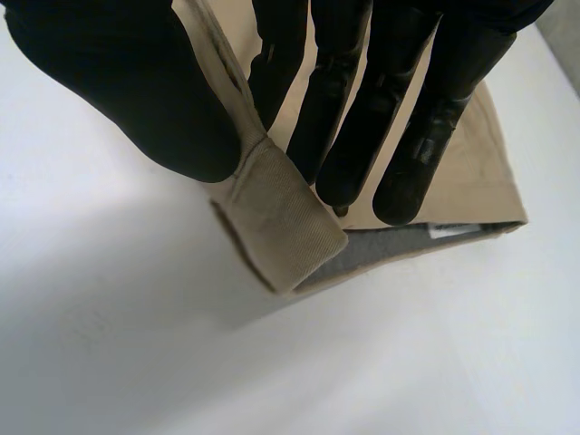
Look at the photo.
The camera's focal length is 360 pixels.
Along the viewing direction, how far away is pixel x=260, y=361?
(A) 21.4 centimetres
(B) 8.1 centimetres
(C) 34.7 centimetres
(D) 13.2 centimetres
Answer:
A
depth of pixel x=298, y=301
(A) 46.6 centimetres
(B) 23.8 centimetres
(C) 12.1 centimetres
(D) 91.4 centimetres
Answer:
B
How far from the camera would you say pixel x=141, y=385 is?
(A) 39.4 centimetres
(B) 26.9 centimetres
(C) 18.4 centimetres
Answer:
C
